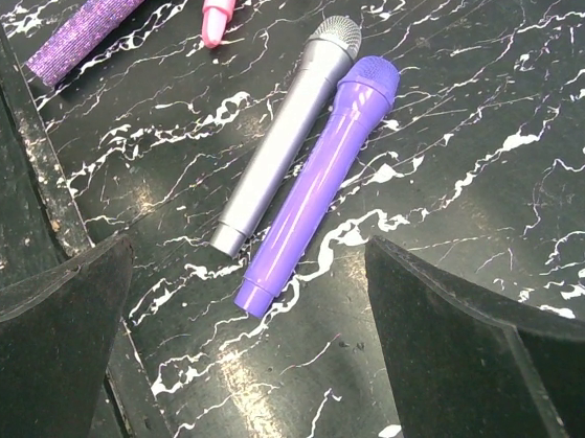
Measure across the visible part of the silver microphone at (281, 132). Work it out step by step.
True span ≈ 23.0 cm
Edge pixels: (213, 247), (349, 19)
Span in pixels = √((349 − 213)² + (247 − 19)²) = 265 px
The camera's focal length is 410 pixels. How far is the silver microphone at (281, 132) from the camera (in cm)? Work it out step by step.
Depth = focal length × true span ÷ span in pixels = 410 × 23.0 ÷ 265 = 35.6 cm
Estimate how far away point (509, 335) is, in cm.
6.6
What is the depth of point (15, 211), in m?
0.419
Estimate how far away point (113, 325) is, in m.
0.132
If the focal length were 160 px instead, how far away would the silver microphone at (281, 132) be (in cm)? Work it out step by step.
Depth = focal length × true span ÷ span in pixels = 160 × 23.0 ÷ 265 = 13.9 cm
